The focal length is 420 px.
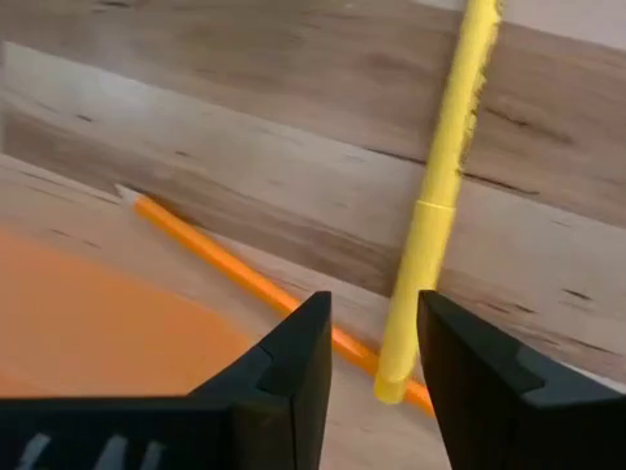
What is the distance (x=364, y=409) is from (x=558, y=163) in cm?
10.4

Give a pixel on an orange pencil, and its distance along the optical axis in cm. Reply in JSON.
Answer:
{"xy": [248, 276], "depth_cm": 15.0}

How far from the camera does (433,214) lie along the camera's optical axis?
0.124 meters

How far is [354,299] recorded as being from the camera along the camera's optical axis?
0.144 m

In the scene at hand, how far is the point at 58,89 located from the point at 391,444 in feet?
0.603

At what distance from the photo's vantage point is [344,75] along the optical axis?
5.15 inches

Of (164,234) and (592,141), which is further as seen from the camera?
(164,234)

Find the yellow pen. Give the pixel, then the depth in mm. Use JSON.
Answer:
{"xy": [444, 196], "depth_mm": 122}

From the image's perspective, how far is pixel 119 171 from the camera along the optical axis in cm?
16.6

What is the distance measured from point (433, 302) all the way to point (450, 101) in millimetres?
56

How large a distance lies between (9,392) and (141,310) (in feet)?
0.323

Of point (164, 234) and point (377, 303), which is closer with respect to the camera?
point (377, 303)

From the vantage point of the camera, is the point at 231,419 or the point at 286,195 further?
the point at 286,195

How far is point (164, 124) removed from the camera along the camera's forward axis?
155mm

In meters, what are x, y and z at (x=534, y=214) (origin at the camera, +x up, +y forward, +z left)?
(0.006, 0.120, -0.065)

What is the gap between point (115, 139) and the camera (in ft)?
0.536

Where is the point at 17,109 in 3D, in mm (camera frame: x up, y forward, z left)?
(51, 177, 119)

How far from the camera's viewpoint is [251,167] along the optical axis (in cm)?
14.7

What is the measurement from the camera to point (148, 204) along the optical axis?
6.22 inches
